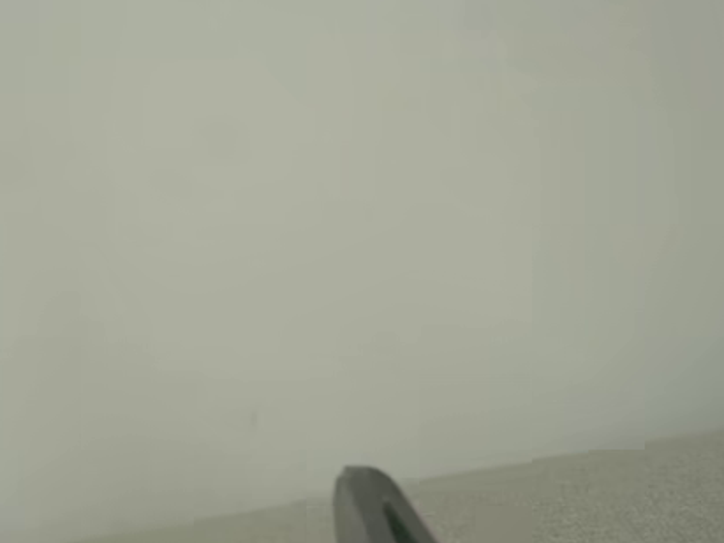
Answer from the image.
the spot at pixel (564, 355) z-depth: 59 cm
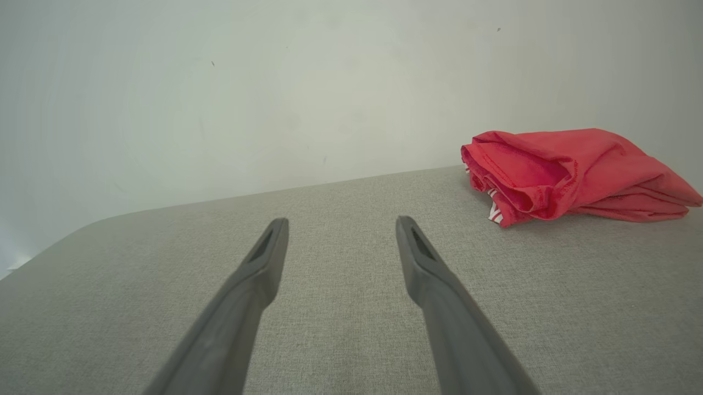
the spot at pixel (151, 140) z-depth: 65 cm
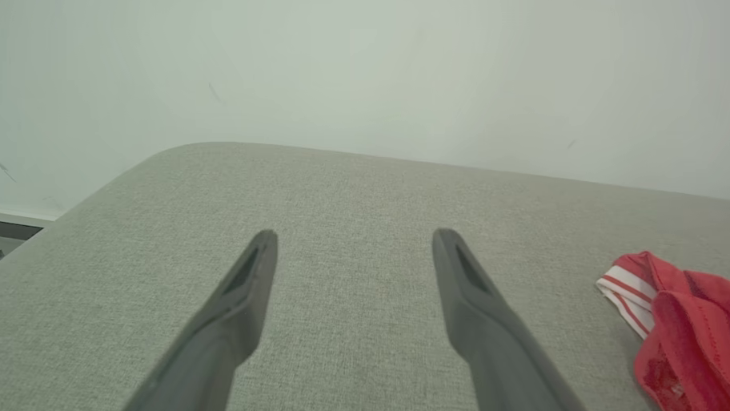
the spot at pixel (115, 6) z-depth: 59 cm
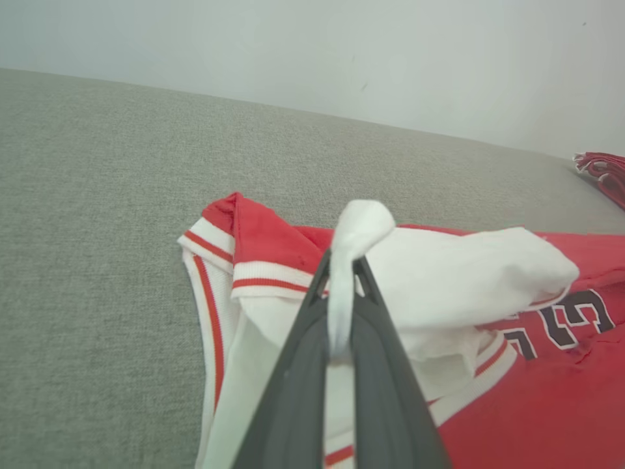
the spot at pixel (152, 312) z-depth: 15 cm
